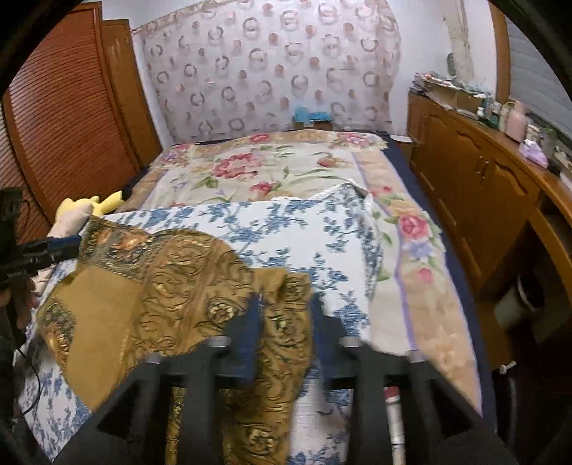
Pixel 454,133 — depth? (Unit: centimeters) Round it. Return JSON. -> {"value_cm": 89}
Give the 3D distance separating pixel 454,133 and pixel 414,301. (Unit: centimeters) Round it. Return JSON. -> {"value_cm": 114}
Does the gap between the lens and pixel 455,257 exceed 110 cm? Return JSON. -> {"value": false}
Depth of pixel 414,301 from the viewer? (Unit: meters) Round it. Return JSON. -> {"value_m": 0.41}
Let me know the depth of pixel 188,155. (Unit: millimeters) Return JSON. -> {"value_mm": 1159}
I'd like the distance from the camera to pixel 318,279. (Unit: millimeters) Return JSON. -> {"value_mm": 192}
